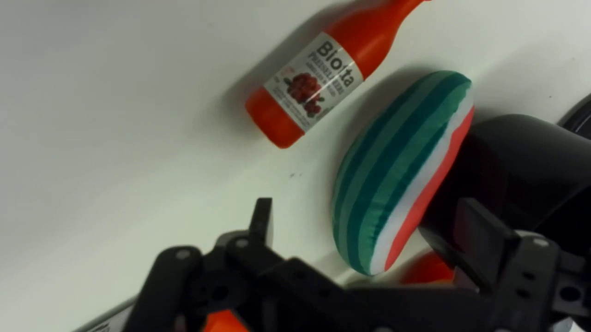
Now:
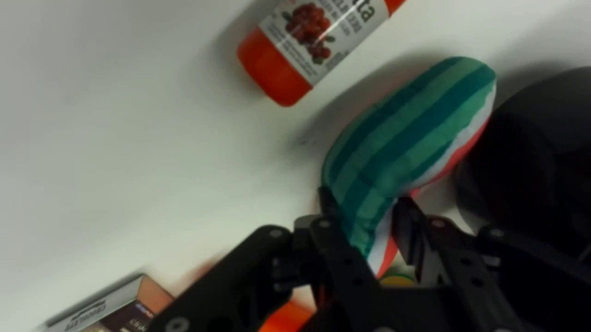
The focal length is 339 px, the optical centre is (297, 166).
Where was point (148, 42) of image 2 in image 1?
[168, 95]
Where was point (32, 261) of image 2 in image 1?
[41, 287]
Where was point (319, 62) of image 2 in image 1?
[312, 116]
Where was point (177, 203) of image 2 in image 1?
[182, 229]
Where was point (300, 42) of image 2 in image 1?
[298, 102]
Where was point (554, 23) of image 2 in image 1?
[485, 82]
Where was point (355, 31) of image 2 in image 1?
[339, 93]
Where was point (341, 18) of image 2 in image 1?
[329, 83]
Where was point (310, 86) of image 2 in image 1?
[303, 132]
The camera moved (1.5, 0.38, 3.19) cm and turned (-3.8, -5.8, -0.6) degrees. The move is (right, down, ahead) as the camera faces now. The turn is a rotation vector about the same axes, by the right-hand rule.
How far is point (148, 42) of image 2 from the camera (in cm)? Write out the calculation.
Match in image 1: (168, 95)
Lens distortion: small
Without the rotation = (168, 95) rotated by (3.8, 5.8, 0.6) degrees = (205, 73)
Disparity in x = 205 - 148 = 57 px
Pixels from centre = 205 - 297 = -92 px
Depth = (focal length · move right - pixels from centre · move ahead) / disparity = (339 · 1.5 - (-92) · 3.19) / 57 = (508.5 - (-293.48)) / 57 = 801.98 / 57 = 14.1 cm
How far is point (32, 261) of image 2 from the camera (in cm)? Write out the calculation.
Match in image 1: (41, 287)
Lens distortion: small
Without the rotation = (41, 287) rotated by (3.8, 5.8, 0.6) degrees = (95, 253)
Disparity in x = 95 - 32 = 63 px
Pixels from centre = 95 - 297 = -202 px
Depth = (focal length · move right - pixels from centre · move ahead) / disparity = (339 · 1.5 - (-202) · 3.19) / 63 = (508.5 - (-644.38)) / 63 = 1152.88 / 63 = 18.3 cm
